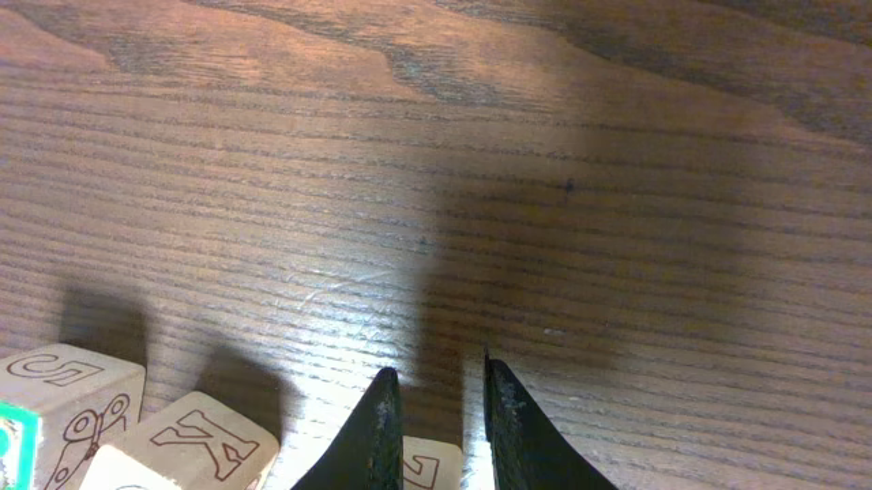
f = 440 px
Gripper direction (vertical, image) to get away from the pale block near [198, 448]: up.
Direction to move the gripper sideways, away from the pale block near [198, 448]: right.
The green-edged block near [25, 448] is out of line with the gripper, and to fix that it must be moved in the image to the right.
